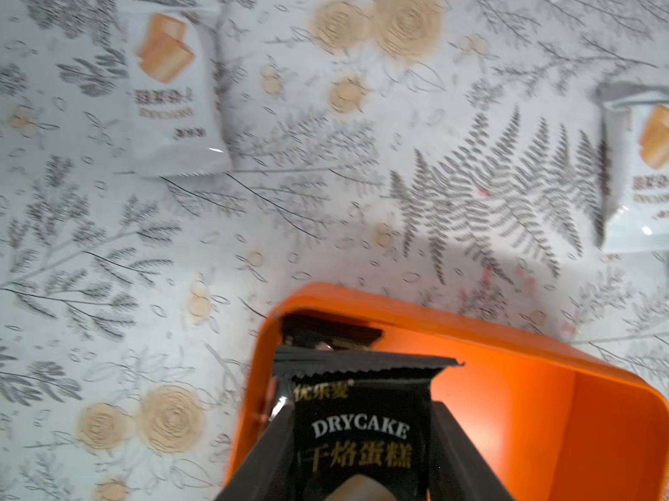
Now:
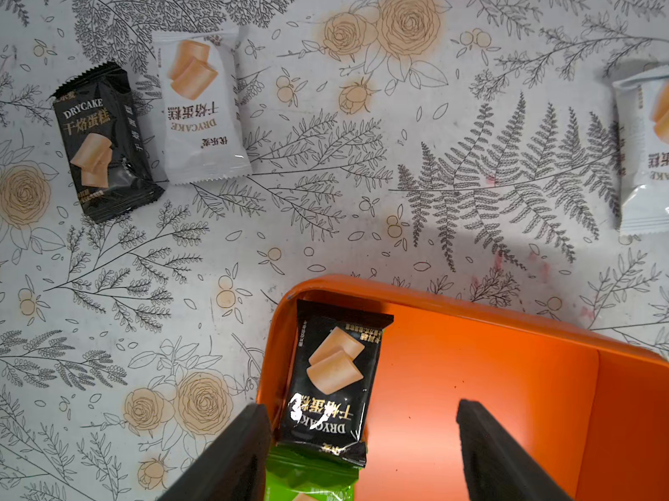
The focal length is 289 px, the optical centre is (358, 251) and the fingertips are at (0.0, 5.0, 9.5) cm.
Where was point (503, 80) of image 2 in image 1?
[500, 90]
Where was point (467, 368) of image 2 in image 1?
[453, 382]
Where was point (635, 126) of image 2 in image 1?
[623, 148]
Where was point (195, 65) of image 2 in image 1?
[169, 44]
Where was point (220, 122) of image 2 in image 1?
[197, 111]
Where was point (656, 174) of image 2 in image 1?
[639, 196]
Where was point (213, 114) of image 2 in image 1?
[189, 102]
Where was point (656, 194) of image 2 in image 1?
[637, 216]
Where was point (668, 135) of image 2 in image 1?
[651, 160]
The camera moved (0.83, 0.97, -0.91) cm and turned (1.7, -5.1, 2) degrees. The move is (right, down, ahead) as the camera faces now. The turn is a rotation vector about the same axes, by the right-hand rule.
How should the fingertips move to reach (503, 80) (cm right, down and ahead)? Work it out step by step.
Same point in image 1: (500, 90)
Lens distortion: small
With the camera's turn undone = (500, 90) rotated by (-1.7, 5.1, -2) degrees = (525, 88)
Disparity in x = 525 - 503 = 22 px
Pixels from centre = 525 - 358 = 167 px
Depth = (focal length * move right - pixels from centre * move ahead) / disparity = (289 * 0.83 - 167 * (-0.91)) / 22 = (239.87 - (-151.97)) / 22 = 391.84 / 22 = 17.8 cm
Right of the camera ~ 9.0 cm
Down from the camera ~ -9.9 cm
Offset = (right, down, depth) - fingertips = (9.0, -9.9, 17.8) - (0.0, 5.0, 9.5) = (9.0, -14.9, 8.3) cm
Between the fingers? no
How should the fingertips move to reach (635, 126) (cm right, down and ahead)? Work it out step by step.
Same point in image 1: (623, 148)
Lens distortion: small
With the camera's turn undone = (623, 148) rotated by (-1.7, 5.1, -2) degrees = (667, 138)
Disparity in x = 667 - 635 = 32 px
Pixels from centre = 667 - 358 = 309 px
Depth = (focal length * move right - pixels from centre * move ahead) / disparity = (289 * 0.83 - 309 * (-0.91)) / 32 = (239.87 - (-281.19)) / 32 = 521.06 / 32 = 16.3 cm
Right of the camera ~ 15.7 cm
Down from the camera ~ -6.7 cm
Offset = (right, down, depth) - fingertips = (15.7, -6.7, 16.3) - (0.0, 5.0, 9.5) = (15.7, -11.7, 6.8) cm
Between the fingers? no
